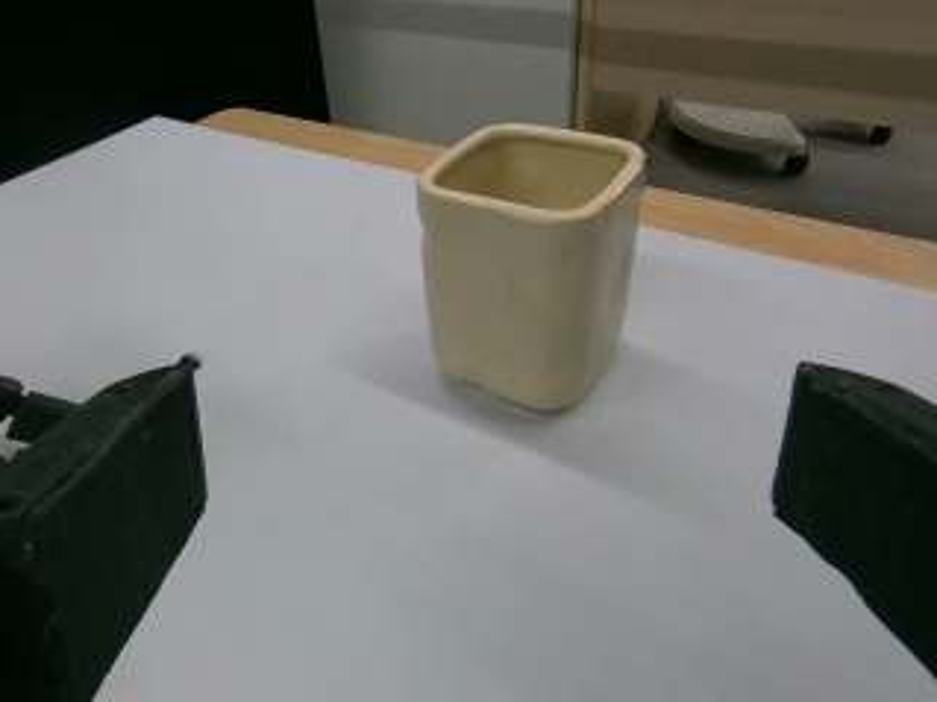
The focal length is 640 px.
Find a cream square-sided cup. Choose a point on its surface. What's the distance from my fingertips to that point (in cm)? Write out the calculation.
Where the fingertips would meet: pixel (480, 386), depth ≈ 11.2 cm
Cream square-sided cup: pixel (530, 262), depth ≈ 24.8 cm
Ahead = object depth − fingertip depth = 24.8 − 11.2 = 13.6 cm
Right of the fingertips ≈ 3.0 cm
Down from the fingertips ≈ -4.0 cm
Total distance = √(ahead² + right² + down²) = √(13.6² + 3.0² + (-4.0)²) = 14.5 cm
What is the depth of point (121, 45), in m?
1.375
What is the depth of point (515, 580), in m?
0.242
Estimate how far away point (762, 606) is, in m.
0.226
